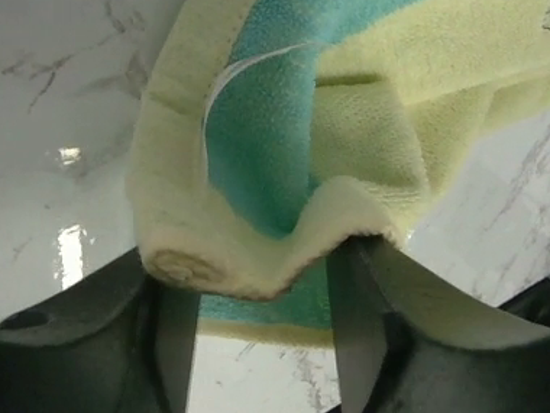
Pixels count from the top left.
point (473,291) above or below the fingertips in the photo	below
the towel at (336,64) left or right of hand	right
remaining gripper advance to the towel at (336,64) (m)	0.036
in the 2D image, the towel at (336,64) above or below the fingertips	above
